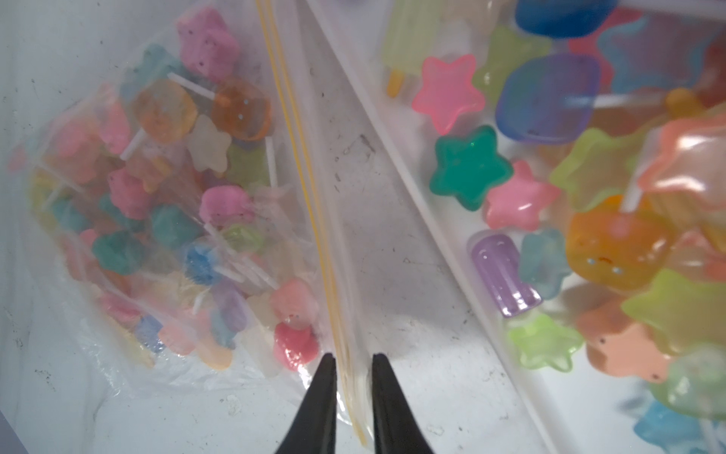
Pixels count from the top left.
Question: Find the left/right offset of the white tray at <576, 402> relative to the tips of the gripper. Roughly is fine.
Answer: 8 centimeters to the right

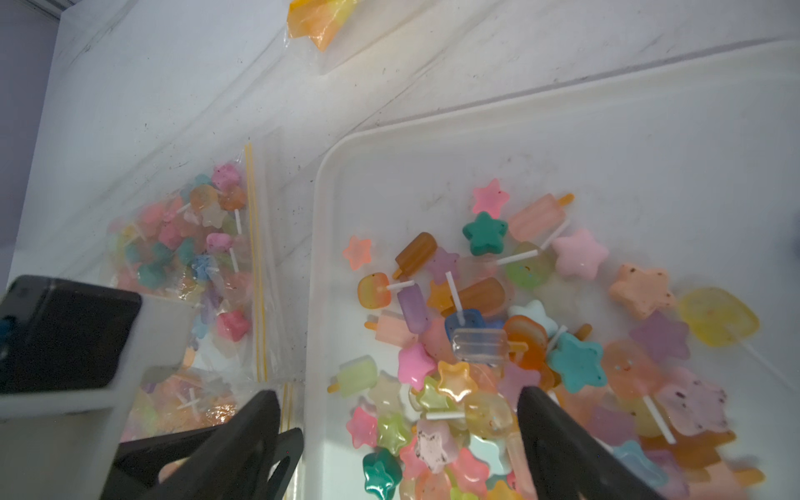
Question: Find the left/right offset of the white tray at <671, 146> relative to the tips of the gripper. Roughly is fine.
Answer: 13 centimeters to the right

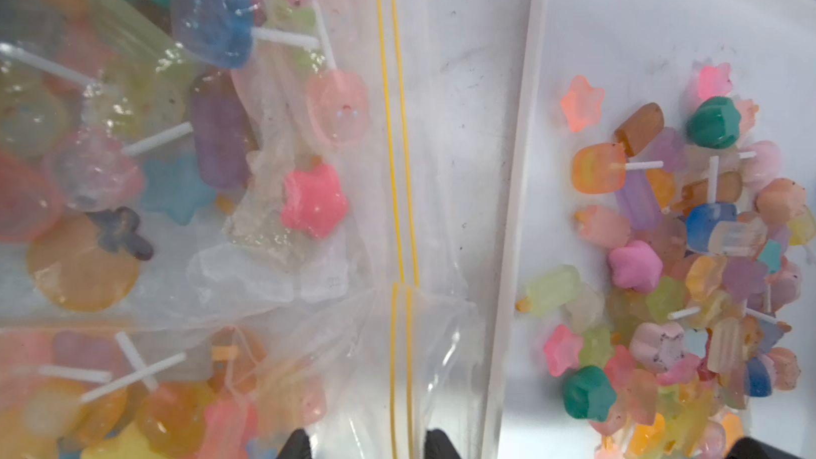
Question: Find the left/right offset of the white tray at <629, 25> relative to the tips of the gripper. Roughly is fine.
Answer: 12 centimeters to the right

